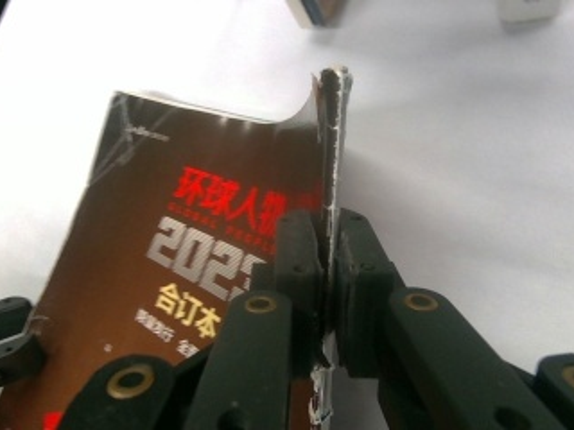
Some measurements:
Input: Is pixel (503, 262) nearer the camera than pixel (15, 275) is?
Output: Yes.
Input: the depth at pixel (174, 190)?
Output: 202 millimeters.
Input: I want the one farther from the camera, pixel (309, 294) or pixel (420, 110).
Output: Pixel (420, 110).
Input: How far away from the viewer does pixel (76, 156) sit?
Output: 261 millimeters.
